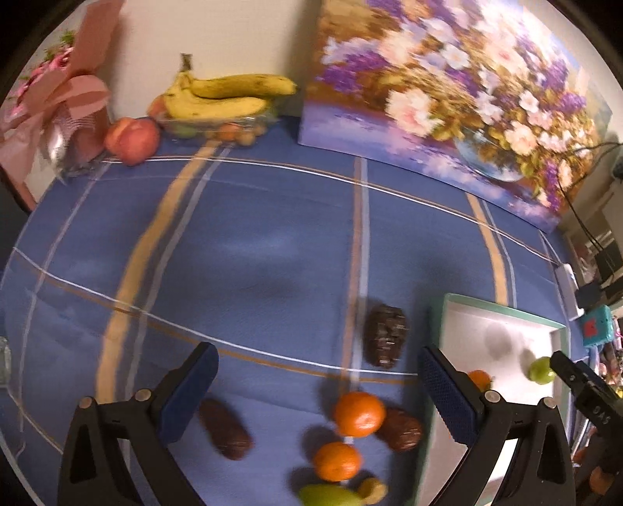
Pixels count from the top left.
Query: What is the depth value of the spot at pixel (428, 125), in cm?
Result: about 26.3 centimetres
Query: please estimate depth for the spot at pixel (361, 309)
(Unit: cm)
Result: about 21.5 centimetres
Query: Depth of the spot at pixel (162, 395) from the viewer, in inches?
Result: about 2.4 inches
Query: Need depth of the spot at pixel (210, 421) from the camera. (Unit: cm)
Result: about 14.1 centimetres
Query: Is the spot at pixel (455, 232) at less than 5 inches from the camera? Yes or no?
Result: no
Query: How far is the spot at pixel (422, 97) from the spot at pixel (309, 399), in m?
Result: about 0.374 metres
